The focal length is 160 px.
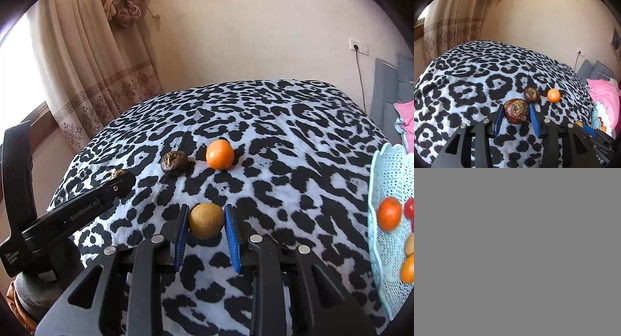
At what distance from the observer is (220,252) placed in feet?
0.456

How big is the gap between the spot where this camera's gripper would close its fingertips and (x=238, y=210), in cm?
5.1

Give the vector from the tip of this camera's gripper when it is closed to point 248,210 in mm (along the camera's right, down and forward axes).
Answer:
(45, 7, 33)

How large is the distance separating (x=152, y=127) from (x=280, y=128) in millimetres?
273

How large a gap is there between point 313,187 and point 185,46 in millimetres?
1159

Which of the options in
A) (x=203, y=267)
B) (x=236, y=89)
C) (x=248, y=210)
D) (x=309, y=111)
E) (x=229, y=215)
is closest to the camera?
(x=229, y=215)

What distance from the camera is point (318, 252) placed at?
0.107 metres

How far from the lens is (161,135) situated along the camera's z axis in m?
0.296

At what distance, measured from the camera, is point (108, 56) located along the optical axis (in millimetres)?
631

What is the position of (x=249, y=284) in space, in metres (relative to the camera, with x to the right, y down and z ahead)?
(0.040, 0.102, 0.110)

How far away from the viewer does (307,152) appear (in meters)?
0.188

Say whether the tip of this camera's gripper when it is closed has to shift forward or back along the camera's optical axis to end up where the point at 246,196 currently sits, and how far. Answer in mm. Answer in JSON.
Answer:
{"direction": "forward", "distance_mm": 44}

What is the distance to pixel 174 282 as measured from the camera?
126 millimetres

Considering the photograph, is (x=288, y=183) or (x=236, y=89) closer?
(x=288, y=183)

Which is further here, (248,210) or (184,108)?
(184,108)

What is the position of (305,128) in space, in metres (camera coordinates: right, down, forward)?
(0.164, -0.067, 0.218)

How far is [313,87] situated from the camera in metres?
0.318

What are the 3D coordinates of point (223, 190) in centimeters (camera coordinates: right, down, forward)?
(2.2, 2.5, 18.9)

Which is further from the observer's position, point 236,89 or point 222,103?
point 236,89

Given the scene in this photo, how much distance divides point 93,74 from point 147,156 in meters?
0.711

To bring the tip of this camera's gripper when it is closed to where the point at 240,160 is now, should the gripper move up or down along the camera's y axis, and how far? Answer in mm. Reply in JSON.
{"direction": "up", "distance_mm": 48}

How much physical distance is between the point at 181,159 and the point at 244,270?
6.95 inches

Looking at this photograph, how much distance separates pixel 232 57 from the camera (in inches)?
33.29

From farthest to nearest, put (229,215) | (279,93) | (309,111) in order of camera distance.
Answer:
(279,93) → (309,111) → (229,215)

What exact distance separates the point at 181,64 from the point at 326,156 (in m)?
1.152

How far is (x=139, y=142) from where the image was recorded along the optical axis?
12.08 inches

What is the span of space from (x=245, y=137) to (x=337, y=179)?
150 millimetres
